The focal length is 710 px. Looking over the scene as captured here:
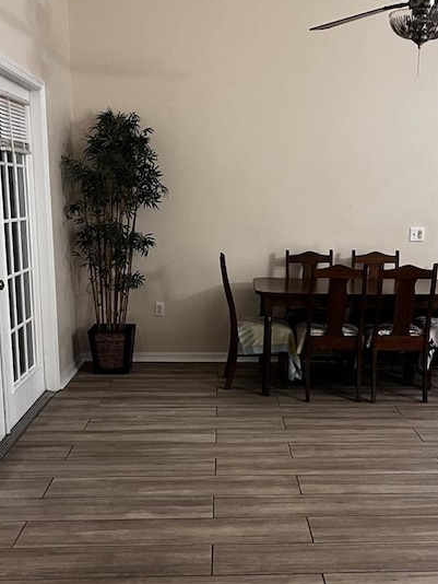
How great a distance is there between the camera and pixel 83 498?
3.32 meters

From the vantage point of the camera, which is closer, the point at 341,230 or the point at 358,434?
the point at 358,434

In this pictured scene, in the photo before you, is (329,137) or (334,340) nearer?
(334,340)

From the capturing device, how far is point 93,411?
4648 millimetres

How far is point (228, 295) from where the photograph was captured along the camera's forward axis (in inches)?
203

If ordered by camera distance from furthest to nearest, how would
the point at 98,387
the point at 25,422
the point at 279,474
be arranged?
1. the point at 98,387
2. the point at 25,422
3. the point at 279,474

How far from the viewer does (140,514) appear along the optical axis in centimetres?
314

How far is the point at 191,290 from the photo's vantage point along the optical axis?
236 inches

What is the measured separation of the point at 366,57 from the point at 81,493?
4107 millimetres

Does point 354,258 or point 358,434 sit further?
point 354,258

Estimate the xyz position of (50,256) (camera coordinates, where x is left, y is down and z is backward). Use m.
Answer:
(1.17, -0.24, -5.07)

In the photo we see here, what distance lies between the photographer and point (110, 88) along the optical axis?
5.83 meters

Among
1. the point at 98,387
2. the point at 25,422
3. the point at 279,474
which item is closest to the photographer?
the point at 279,474

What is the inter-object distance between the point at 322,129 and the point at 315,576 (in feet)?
13.2

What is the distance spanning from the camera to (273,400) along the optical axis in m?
4.89

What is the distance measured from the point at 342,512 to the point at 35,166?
10.3 ft

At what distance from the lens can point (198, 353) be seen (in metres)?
6.05

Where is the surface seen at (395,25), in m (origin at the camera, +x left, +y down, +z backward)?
(-0.91, -1.36, -3.69)

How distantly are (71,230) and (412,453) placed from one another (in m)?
3.23

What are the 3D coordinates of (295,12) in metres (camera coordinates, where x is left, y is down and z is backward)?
(-0.60, -2.17, -5.70)

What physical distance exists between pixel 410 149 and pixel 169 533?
4.01 metres

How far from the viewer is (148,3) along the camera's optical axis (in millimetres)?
5747

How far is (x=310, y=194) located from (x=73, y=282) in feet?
6.76
